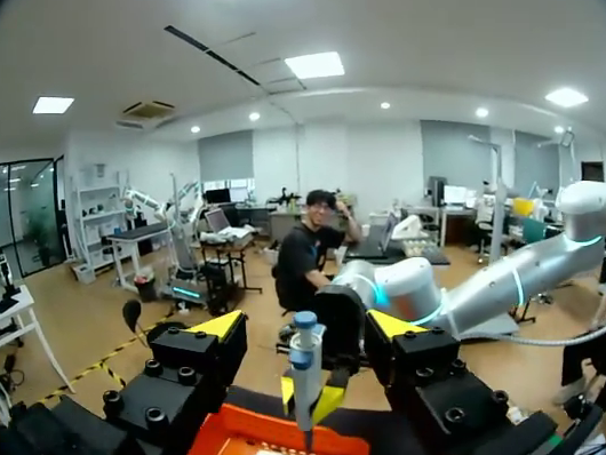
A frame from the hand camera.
Comparing the surface at <470, 133> with the surface at <316, 55>, the object at greater depth is the surface at <470, 133>.
Comparing the surface at <277, 76> with the surface at <233, 151>, the object at greater depth is the surface at <233, 151>.
A string stretched from the surface at <441, 208> to the surface at <470, 133> would measure 1.96m.
The surface at <111, 146> lies at roughly 3.33m from the camera.
The distance between the lens and the surface at <276, 223> is 3.81m.
From the surface at <316, 55> to the surface at <111, 146> it is 3.96m.
The surface at <441, 208> has a depth from the camera of 3.97m.
